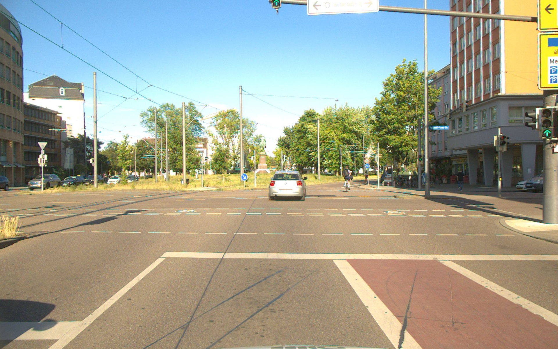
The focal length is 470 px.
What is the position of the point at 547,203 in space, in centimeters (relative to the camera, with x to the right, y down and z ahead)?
(1152, 131, 2047)

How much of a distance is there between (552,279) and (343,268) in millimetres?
3048

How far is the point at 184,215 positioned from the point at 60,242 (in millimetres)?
5656

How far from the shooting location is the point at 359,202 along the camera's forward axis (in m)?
20.9

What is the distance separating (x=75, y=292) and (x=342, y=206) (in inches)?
541

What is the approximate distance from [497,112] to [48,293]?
44819 mm

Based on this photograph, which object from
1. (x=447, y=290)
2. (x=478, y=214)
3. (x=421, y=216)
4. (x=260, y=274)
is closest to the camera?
(x=447, y=290)

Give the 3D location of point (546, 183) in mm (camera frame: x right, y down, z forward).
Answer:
(18497, 779, 33018)

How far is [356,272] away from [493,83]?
1739 inches

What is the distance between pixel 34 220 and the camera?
14132 mm

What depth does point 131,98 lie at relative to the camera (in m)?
28.7

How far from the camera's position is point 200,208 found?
17.8 meters

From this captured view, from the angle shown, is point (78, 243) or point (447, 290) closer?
point (447, 290)

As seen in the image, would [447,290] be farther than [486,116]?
No

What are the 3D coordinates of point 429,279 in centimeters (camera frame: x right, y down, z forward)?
(208, 147, 671)

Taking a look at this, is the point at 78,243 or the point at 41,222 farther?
the point at 41,222

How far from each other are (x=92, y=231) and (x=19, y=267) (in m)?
4.21

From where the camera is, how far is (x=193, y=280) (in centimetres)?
657

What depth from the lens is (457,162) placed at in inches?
2893

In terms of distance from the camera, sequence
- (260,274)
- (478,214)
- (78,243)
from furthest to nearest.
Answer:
(478,214) > (78,243) > (260,274)

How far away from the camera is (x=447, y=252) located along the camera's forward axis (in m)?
8.93

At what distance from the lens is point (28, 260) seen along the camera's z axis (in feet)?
25.3

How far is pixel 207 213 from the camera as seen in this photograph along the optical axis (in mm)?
15914
